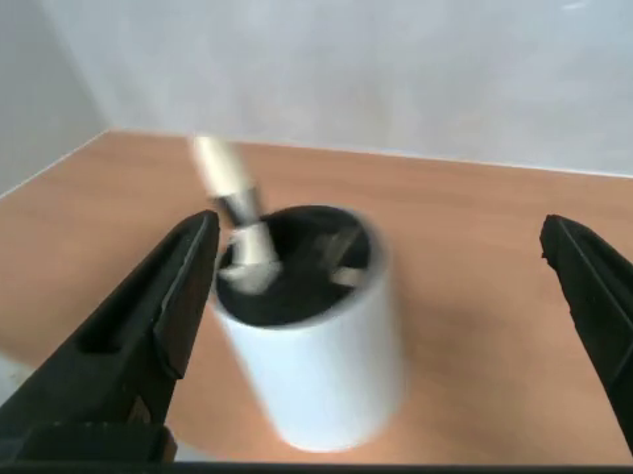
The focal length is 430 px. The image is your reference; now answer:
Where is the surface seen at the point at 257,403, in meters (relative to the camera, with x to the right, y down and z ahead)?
(-0.068, 0.196, 0.509)

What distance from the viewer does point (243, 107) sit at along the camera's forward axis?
0.920 meters

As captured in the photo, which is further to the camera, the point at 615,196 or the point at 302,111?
the point at 302,111

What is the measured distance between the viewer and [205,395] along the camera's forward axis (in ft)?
1.761

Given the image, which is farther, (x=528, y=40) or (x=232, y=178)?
(x=528, y=40)

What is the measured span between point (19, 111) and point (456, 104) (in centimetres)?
95.0

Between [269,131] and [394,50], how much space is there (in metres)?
0.349

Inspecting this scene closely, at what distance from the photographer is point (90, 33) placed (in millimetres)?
996

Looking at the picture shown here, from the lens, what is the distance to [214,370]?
0.565 m

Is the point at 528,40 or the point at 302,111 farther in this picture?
the point at 302,111

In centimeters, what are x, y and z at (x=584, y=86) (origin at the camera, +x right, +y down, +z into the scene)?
(37.9, -21.4, 57.4)

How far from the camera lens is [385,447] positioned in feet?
1.435

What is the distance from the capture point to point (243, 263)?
0.383m

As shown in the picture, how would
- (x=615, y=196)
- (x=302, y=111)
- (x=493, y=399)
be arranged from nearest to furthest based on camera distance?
(x=493, y=399) < (x=615, y=196) < (x=302, y=111)

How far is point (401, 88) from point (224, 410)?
556mm

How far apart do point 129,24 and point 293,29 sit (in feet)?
1.312

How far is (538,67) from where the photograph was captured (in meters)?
0.588

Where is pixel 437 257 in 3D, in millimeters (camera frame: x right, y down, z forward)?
(181, 31, 633)

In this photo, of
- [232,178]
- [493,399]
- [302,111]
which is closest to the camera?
[232,178]

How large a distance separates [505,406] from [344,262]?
24.7 cm

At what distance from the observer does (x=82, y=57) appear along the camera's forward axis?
1.068 m

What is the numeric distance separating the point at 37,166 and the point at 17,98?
0.154 metres

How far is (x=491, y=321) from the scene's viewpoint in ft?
1.730
